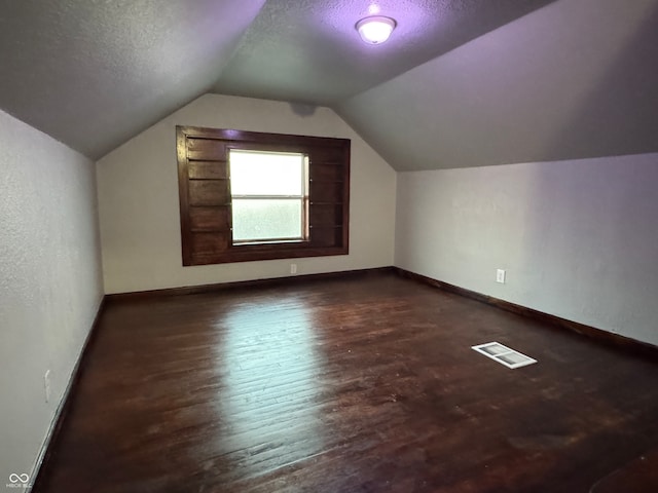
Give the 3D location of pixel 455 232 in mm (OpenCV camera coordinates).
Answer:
(1497, -164, 4496)

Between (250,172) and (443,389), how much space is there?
133 inches

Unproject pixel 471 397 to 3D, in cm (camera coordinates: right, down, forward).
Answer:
(82, 88, 220)

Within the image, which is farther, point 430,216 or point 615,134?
point 430,216

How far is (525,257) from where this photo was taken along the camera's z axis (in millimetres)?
3684

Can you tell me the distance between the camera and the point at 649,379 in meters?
2.43

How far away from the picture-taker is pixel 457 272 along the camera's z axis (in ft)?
14.8

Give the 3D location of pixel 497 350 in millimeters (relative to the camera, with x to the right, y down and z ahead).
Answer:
(1259, 782, 2855)

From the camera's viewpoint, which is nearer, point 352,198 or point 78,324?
point 78,324

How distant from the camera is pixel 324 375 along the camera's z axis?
8.03 feet

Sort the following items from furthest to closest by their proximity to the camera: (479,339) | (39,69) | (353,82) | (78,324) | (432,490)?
(353,82) → (479,339) → (78,324) → (432,490) → (39,69)

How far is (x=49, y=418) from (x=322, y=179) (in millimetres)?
3841

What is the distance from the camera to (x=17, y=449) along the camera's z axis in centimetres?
136

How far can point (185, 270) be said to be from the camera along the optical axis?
171 inches

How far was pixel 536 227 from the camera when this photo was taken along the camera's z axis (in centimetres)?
356

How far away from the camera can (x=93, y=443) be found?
5.86 ft

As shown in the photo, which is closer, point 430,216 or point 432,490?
point 432,490

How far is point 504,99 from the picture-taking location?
119 inches

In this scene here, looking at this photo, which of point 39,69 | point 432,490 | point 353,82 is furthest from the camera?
point 353,82

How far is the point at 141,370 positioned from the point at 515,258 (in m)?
3.41

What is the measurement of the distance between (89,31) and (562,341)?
139 inches

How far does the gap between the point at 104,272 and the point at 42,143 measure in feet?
7.85

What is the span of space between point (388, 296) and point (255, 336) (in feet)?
5.81
